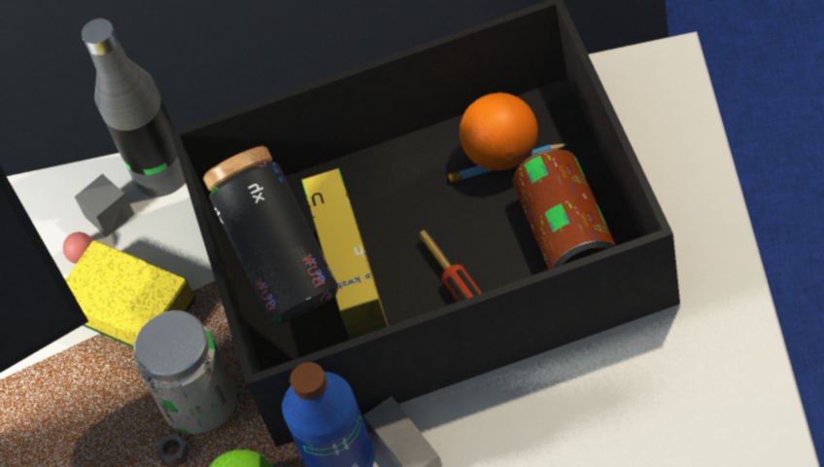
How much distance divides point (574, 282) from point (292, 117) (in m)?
0.348

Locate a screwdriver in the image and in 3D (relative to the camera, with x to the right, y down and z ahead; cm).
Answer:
[452, 274], at (3.8, 3.9, 191.6)

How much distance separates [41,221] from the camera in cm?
206.9

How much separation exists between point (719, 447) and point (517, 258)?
277 mm

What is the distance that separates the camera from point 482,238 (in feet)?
6.440

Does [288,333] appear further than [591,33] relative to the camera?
No

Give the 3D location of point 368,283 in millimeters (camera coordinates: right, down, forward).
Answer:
(-40, 46, 1852)

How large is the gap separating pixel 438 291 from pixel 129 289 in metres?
0.299

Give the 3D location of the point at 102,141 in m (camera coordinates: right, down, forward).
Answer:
(-0.389, -0.115, 2.539)

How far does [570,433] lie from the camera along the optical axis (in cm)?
183.7

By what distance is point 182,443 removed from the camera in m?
1.878

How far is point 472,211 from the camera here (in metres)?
1.982

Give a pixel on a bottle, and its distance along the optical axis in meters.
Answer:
[326, 419], 1.748 meters

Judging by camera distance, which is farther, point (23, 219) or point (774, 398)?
point (774, 398)

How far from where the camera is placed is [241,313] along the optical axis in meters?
1.934

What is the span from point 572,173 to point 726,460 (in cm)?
31.1

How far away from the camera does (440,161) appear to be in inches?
79.63

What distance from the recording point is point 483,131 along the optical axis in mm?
1939

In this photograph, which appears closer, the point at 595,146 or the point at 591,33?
the point at 595,146
